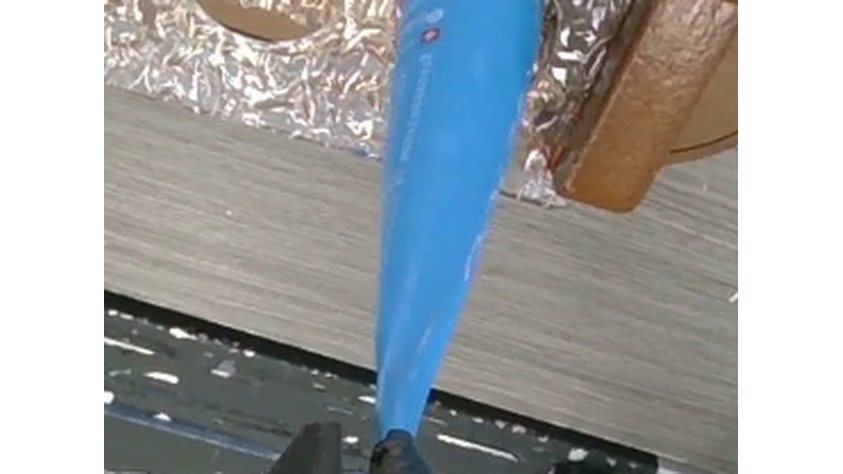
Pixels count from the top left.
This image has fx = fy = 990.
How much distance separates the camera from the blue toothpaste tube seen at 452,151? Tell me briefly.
Maybe 181 millimetres.
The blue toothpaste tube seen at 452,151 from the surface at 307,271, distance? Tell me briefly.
207 millimetres
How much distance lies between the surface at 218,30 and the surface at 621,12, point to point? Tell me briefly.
They're about 84 millimetres apart.
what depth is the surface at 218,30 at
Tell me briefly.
I'd estimate 214 millimetres.
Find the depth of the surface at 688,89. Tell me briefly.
The surface at 688,89 sits about 205 millimetres away.
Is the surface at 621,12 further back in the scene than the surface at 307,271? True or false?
False.
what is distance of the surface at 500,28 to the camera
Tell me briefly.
192 millimetres or so.
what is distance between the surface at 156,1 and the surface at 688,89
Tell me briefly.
Best guess: 112 millimetres.
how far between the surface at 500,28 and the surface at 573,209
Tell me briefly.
Straight line: 172 millimetres.
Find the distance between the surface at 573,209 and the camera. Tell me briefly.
Roughly 357 millimetres from the viewpoint.
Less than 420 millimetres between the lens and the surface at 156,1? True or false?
True.
